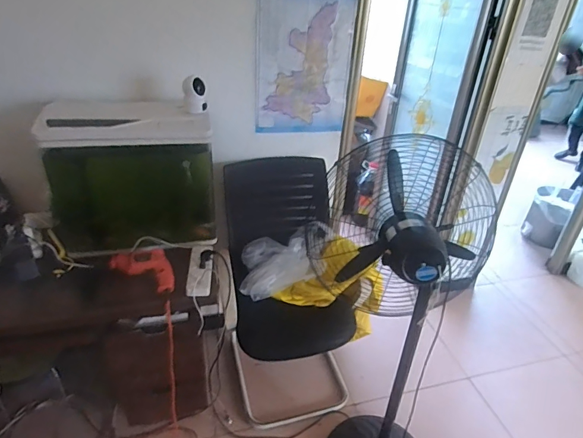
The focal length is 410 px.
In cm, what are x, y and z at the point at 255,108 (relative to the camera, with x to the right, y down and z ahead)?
(-13.5, -42.2, 156.4)

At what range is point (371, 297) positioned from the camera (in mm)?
1608

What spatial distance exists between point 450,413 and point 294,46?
5.760ft

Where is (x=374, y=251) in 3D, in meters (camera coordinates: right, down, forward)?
(0.237, 0.092, 1.145)

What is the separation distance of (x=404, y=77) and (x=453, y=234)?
0.960 meters

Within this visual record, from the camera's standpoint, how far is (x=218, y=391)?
173.1cm

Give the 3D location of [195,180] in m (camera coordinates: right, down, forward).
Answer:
(-0.321, -0.128, 1.378)

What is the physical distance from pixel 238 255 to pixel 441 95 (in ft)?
4.421

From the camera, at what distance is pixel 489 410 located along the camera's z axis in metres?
1.821

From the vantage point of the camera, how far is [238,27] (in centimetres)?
140.1

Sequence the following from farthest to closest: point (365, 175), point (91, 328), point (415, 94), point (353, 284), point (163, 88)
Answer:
1. point (365, 175)
2. point (415, 94)
3. point (353, 284)
4. point (163, 88)
5. point (91, 328)

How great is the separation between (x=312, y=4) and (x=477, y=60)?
0.922m

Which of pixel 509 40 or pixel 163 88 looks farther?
pixel 509 40

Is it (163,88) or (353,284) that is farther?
(353,284)

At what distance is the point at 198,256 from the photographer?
136.6 centimetres

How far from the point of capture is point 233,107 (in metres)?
1.531

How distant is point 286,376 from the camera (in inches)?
68.85

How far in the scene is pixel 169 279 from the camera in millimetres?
1283

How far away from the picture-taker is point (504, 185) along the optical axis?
7.270 feet

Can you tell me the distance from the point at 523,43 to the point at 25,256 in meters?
2.093

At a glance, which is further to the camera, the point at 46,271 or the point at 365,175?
the point at 365,175

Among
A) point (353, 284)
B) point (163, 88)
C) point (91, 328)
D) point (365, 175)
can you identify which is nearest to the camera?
point (91, 328)

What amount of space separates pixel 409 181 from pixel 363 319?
0.868 metres
